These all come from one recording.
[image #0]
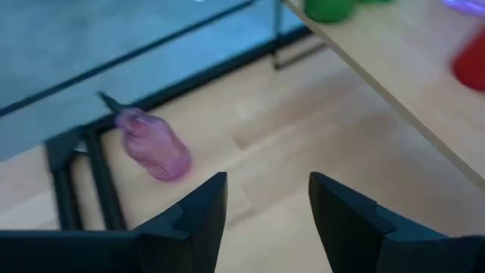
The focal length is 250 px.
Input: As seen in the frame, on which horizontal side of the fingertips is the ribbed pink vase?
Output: left
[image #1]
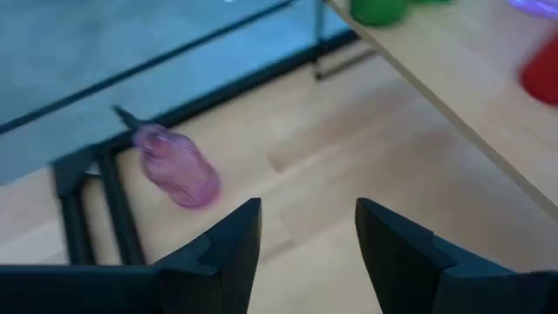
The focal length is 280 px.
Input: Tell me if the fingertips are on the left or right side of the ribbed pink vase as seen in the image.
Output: right
